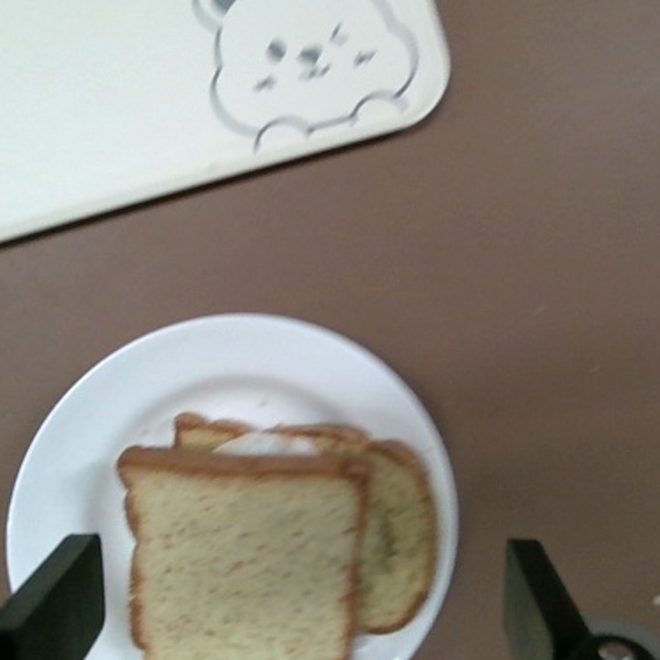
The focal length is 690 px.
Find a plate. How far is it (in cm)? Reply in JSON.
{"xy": [258, 369], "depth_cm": 36.0}
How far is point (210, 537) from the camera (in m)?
0.312
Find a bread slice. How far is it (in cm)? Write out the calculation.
Pixel: (247, 540)
Edge pixels: (130, 579), (354, 590)
Size in the image = √((354 - 130)² + (590 - 579)²) = 224 px
Actual size ≈ 10.5 cm
Distance from the camera = focal length × actual size / size in the image = 690 × 10.5 / 224 = 32.3 cm
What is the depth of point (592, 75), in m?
0.405
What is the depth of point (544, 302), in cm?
40.3
